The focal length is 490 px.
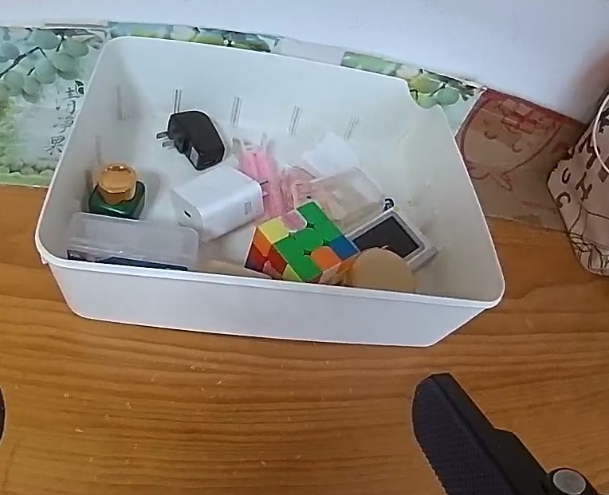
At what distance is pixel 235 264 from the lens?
15.03 inches

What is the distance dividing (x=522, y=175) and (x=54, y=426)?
567 millimetres

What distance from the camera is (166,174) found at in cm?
41.7

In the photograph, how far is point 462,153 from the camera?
0.550 m

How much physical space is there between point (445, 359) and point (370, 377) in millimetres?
74

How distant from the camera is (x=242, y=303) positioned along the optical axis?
301mm

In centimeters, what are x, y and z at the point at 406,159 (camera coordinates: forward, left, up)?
(49.3, -10.7, 8.8)

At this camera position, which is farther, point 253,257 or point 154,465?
point 253,257

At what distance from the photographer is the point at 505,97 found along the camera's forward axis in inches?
19.04

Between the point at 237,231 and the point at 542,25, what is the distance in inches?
14.33

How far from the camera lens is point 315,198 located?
42.1 cm

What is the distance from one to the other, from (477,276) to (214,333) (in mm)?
202

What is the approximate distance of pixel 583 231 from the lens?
1.692 ft

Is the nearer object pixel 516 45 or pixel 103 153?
pixel 103 153

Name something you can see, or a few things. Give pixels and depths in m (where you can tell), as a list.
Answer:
- round tan wooden disc [380, 273]: 0.371 m
- multicoloured puzzle cube [300, 241]: 0.345 m
- clear flat plastic case [132, 243]
- pink sticks [255, 176]

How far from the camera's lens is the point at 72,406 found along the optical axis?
284 mm

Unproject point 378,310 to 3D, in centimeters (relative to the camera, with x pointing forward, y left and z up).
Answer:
(31.8, -4.9, -4.1)
